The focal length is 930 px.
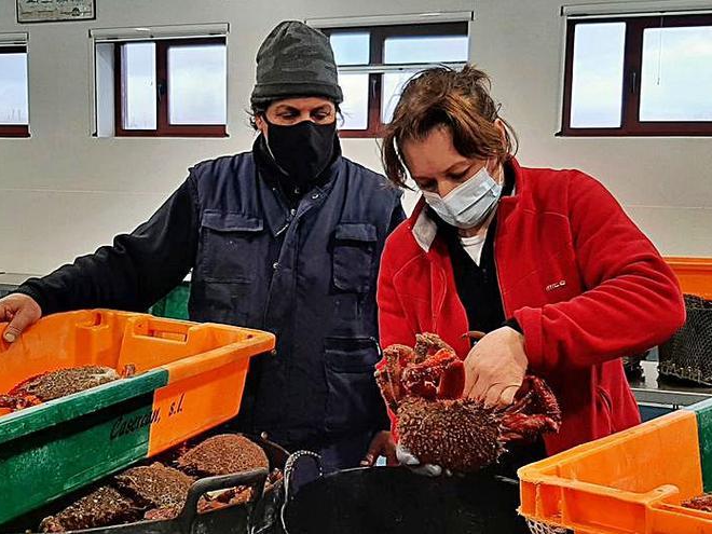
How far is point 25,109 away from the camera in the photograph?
695 cm

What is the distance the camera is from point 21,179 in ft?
22.5

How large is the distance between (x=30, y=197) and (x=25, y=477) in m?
5.97

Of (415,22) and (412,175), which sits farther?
(415,22)

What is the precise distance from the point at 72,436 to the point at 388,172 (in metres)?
0.74

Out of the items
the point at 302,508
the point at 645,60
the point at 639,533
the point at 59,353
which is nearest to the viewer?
the point at 639,533

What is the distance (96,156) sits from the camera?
6.60 metres

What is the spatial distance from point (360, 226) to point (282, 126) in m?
0.30

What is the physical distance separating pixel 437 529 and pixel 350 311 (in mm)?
685

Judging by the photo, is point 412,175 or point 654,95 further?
point 654,95

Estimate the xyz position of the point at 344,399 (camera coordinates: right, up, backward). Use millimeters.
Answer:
(-26, -305, -2140)

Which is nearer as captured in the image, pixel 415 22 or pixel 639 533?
pixel 639 533

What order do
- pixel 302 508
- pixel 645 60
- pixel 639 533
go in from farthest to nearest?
1. pixel 645 60
2. pixel 302 508
3. pixel 639 533

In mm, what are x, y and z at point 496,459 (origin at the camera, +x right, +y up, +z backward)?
(239, -326, -1592)

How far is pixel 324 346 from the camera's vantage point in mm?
2145

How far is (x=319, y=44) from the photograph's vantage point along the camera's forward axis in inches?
85.8

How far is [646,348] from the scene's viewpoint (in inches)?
61.5

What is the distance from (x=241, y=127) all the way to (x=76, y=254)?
1.65 meters

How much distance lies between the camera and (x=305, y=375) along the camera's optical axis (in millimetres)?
2132

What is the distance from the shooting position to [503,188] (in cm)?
171

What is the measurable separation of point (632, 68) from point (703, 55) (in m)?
0.38

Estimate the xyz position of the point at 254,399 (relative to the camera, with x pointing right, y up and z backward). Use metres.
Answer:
(-0.23, -0.30, -2.10)

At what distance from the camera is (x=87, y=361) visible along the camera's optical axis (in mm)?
1989
